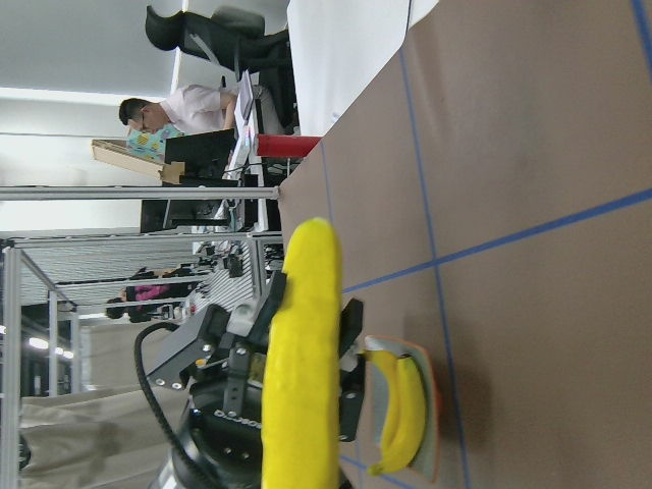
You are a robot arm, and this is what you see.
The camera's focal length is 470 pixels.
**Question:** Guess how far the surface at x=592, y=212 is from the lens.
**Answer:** 20.9 inches

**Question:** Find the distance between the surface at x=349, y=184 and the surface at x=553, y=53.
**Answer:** 22.8 inches

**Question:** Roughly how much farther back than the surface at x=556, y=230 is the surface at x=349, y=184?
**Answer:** 20.5 inches

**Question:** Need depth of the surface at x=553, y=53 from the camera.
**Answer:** 22.3 inches

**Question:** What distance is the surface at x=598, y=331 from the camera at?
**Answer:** 20.9 inches

